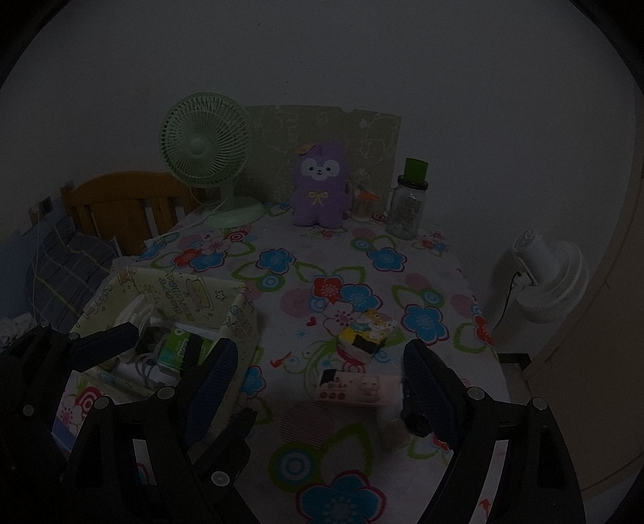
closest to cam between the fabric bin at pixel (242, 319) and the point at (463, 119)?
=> the fabric bin at pixel (242, 319)
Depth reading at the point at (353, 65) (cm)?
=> 44.8 centimetres
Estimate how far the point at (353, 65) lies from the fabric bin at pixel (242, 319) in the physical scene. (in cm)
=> 62.3 centimetres
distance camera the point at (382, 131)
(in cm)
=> 54.7 centimetres
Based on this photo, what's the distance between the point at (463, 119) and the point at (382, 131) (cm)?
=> 23.2 centimetres
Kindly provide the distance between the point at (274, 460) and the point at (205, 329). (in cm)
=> 18.8 centimetres
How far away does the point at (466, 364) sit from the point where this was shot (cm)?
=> 29.5 centimetres
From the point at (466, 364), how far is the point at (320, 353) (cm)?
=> 21.1 centimetres
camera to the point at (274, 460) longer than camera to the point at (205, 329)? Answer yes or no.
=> no
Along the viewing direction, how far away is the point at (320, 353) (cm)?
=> 31.0 centimetres
